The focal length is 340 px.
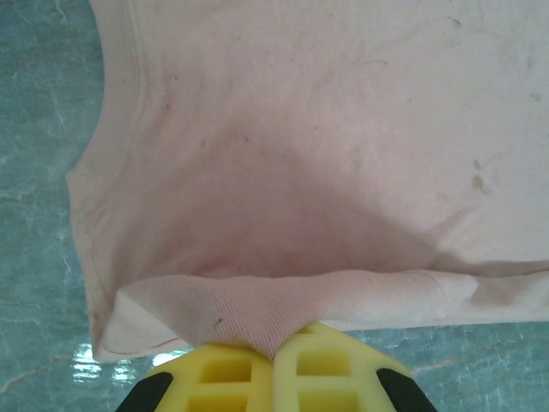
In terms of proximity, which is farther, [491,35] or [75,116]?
[491,35]

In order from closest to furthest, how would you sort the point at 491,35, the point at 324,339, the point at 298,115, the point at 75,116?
the point at 324,339 < the point at 75,116 < the point at 298,115 < the point at 491,35

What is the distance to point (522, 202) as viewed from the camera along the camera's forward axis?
29.7cm

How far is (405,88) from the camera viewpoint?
268 mm

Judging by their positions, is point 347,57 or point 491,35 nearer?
point 347,57

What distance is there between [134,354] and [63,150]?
143 millimetres

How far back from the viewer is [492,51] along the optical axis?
28.3cm

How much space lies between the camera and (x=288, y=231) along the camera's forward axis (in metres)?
0.253

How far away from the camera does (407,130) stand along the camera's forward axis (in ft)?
0.885

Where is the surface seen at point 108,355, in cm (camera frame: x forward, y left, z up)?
(22.7, 11.0, -10.1)

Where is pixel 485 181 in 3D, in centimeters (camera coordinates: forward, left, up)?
(28.8, -18.5, 2.2)

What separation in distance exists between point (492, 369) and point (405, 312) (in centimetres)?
14.3

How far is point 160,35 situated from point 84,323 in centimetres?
20.2

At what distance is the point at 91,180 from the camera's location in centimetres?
22.2

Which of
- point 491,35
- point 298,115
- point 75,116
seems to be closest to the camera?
point 75,116

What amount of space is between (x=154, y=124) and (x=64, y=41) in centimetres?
7.5

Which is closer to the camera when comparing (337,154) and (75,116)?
(75,116)

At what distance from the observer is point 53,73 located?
0.215m

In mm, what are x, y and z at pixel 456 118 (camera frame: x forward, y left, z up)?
(279, -155, 73)

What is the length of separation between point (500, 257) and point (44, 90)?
0.375 m

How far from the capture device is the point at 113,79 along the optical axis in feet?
0.730

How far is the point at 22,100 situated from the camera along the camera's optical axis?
0.696ft

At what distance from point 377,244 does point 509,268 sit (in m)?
0.131
